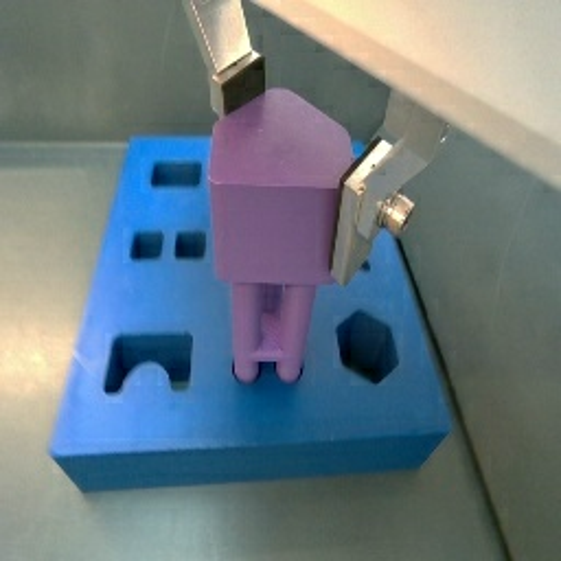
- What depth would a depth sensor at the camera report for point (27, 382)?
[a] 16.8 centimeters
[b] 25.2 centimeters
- b
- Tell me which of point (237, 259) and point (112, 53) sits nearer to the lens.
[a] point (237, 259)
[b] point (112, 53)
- a
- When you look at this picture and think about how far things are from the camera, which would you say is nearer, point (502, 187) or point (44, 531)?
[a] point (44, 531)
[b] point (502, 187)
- a
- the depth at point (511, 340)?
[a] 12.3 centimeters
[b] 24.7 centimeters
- b
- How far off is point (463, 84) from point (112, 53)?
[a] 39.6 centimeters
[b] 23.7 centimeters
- a
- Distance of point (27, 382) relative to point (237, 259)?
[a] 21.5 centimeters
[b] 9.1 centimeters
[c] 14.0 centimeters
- a
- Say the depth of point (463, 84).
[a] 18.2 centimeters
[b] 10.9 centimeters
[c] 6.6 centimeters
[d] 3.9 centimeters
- c
